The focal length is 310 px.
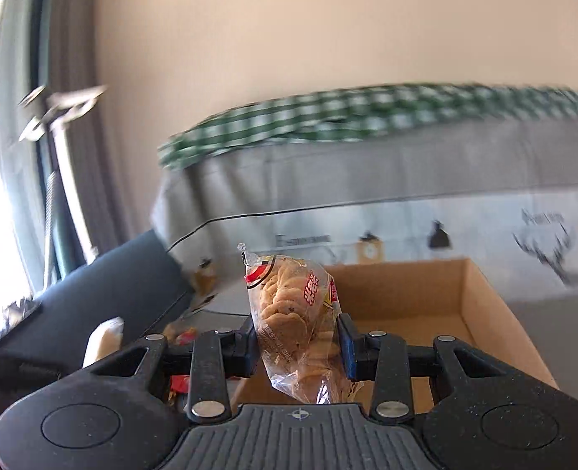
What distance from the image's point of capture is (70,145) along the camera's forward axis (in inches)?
33.41

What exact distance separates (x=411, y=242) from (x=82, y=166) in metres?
1.071

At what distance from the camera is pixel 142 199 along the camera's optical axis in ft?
3.522

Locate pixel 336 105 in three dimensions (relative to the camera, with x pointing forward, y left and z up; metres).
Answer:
(0.700, -0.111, 0.312)

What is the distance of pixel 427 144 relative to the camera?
65.9 cm

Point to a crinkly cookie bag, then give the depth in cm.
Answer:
(293, 312), 11.8 cm

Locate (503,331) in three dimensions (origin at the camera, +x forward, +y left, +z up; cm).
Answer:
(29.1, -25.1, -11.1)

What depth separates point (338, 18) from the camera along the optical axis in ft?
2.451

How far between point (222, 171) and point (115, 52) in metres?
0.768

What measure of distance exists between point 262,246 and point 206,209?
0.171 m

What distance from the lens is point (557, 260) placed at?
0.543m

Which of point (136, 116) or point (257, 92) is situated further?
point (136, 116)

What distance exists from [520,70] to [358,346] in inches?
39.33

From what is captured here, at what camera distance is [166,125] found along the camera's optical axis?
96.6 cm

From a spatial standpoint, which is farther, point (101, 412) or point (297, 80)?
point (297, 80)

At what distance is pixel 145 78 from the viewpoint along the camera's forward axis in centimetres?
92.9

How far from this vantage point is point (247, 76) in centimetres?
85.7
